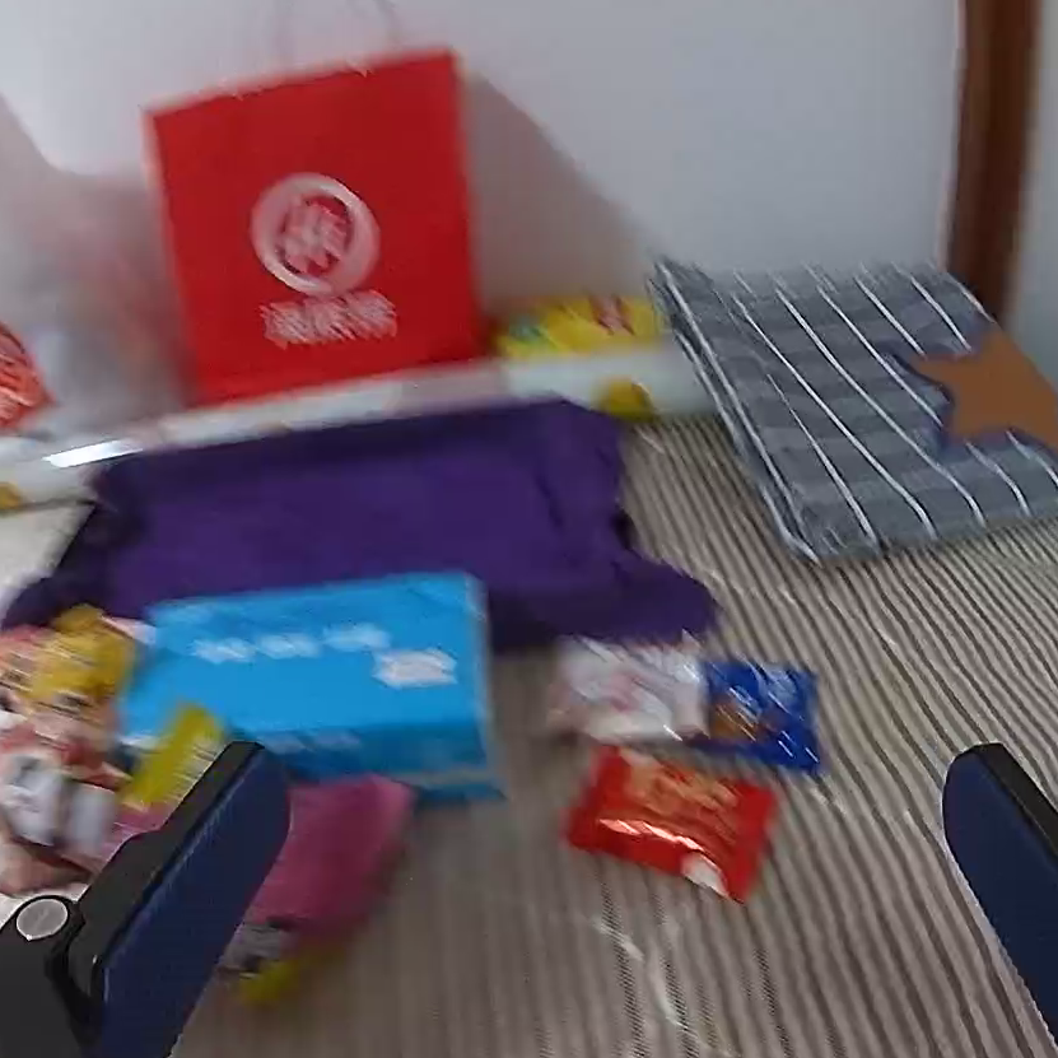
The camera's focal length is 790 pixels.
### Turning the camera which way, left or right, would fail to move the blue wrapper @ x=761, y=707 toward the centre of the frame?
left

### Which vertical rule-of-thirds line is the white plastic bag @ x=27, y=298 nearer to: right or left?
left

